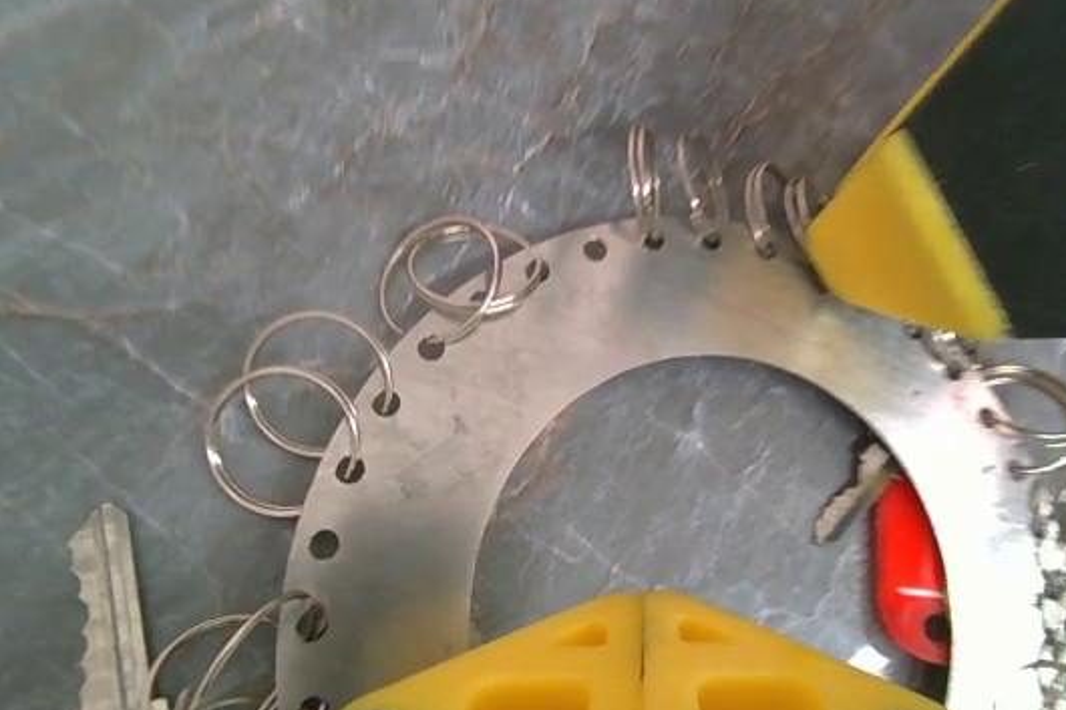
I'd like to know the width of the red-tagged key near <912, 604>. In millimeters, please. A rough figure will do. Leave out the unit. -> 12
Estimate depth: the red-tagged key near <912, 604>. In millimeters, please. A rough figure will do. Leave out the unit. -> 144
